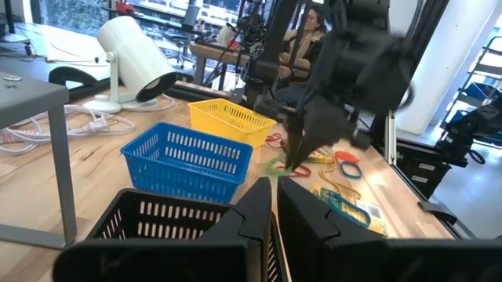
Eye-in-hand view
> How far to the side of the end effector does the yellow bin located at (x=220, y=124) lie in metres?
0.070 metres left.
> How much distance separates the camera from the blue bin located at (x=201, y=175) in metres?
0.298 metres.
> What is the lateral distance, with direction, from the gripper tips to the blue bin located at (x=201, y=175) in metres?
0.071 metres left.
> How far forward, along the gripper's axis, is the yellow bin located at (x=220, y=124) from the tips of the jaws in metres?
0.355 metres.
